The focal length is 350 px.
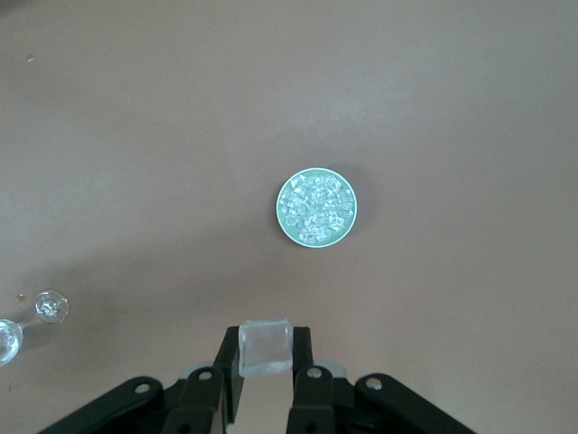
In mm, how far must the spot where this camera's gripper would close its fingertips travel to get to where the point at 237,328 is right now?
19

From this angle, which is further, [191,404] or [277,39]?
[277,39]

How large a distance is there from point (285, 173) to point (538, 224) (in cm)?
46.9

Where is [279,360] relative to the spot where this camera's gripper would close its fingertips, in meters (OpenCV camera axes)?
(0.006, -0.002, -0.021)

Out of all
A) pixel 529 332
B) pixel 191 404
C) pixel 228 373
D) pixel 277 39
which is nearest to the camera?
pixel 191 404

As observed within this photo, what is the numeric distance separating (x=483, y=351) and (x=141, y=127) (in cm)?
77.0

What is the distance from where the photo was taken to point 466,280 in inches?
25.66

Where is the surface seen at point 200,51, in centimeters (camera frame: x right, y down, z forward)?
(-15.5, -28.6, 59.4)

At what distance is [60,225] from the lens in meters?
0.655

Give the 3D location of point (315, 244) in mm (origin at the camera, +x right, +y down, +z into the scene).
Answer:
(42, 45, 601)

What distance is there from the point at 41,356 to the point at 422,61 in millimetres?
921

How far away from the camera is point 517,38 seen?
576 mm

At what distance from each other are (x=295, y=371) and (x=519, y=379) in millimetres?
769

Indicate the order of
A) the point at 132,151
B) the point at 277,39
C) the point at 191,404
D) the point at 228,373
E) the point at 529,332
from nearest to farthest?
the point at 191,404 → the point at 228,373 → the point at 277,39 → the point at 132,151 → the point at 529,332

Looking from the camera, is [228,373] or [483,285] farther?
[483,285]

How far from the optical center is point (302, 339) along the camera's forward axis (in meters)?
0.145

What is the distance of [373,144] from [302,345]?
52.6cm

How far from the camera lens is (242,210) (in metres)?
0.640

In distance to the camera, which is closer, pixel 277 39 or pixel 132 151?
pixel 277 39

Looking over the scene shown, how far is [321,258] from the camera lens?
25.65 inches

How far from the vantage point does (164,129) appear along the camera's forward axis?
0.619 metres

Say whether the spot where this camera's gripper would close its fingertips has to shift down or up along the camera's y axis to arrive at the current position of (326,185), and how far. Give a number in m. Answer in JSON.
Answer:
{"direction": "up", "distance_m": 0.115}

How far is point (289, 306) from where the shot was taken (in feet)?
2.200

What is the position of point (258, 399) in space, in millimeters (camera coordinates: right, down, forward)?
(-66, 368, 708)

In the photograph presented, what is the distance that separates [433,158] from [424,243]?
15.4 cm

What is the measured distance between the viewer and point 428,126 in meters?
0.605

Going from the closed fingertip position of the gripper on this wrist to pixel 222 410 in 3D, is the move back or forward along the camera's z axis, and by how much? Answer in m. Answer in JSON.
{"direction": "back", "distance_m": 0.049}
